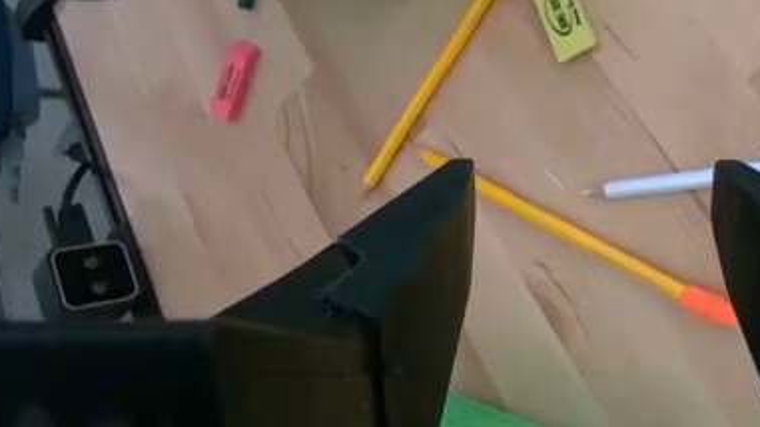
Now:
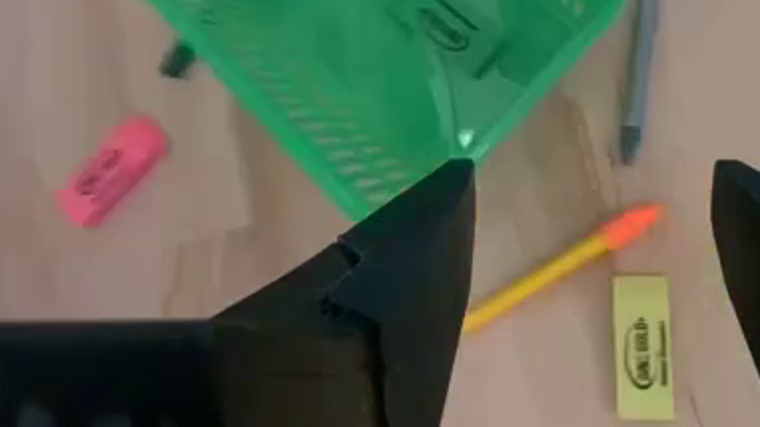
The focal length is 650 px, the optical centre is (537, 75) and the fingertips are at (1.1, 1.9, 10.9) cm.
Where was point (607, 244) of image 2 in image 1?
out of view
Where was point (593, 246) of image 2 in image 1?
out of view
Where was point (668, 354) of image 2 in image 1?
[576, 3]
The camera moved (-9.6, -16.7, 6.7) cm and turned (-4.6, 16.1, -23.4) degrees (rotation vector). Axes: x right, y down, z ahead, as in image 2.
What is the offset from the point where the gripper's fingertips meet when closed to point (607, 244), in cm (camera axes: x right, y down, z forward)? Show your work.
Same point in image 1: out of view, so can't triangulate
Depth ≈ 23.9 cm
Right of the camera = (x - centre x) · depth / focal length = (607 - 537) · 23.9 / 650 = 2.6 cm
Down from the camera = (y - centre y) · depth / focal length = (244 - 75) · 23.9 / 650 = 6.2 cm
From the fingertips = (right, down, depth) - fingertips = (2.6, 6.2, 23.9) - (1.1, 1.9, 10.9) = (1.5, 4.3, 13.0) cm
Between the fingers? no
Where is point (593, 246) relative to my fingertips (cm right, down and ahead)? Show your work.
Same point in image 1: out of view, so can't triangulate
Depth ≈ 23.9 cm
Right of the camera = (x - centre x) · depth / focal length = (593 - 537) · 23.9 / 650 = 2.1 cm
Down from the camera = (y - centre y) · depth / focal length = (246 - 75) · 23.9 / 650 = 6.3 cm
From the fingertips = (right, down, depth) - fingertips = (2.1, 6.3, 23.9) - (1.1, 1.9, 10.9) = (1.0, 4.4, 13.0) cm
Between the fingers? no
